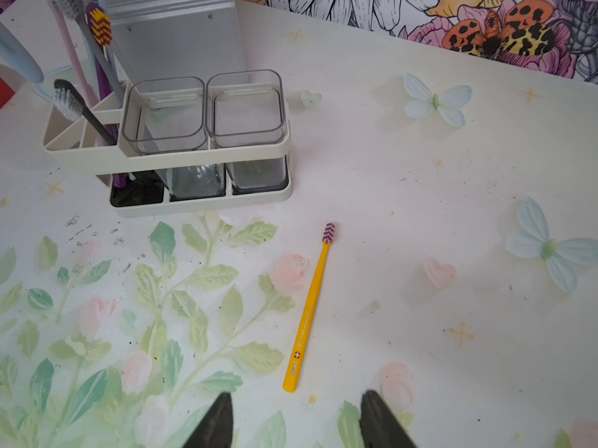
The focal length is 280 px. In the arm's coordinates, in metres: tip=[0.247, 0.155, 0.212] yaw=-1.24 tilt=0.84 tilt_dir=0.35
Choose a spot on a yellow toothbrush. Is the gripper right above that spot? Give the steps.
Yellow toothbrush: pixel (300, 346)
Spot straight below the gripper: (302, 375)
Gap right in the picture: about -0.001 m
Gap up in the picture: about 0.027 m
Picture right, in the arm's axes = (cos(yaw), sin(yaw)) = (cos(-1.24), sin(-1.24)) = (0.325, -0.946)
Picture up, in the arm's axes = (-sin(yaw), cos(yaw)) = (0.946, 0.325)
Move = gap right * picture right + gap up * picture up = -0.001 * (0.325, -0.946) + 0.027 * (0.946, 0.325) = (0.025, 0.010) m
New position = tip + move = (0.247, 0.155) + (0.025, 0.010) = (0.272, 0.165) m
Distance to move = sqrt(0.025^2 + 0.010^2) = 0.027 m
Lined up (within 0.02 m)? 0.027 >= 0.02, so no
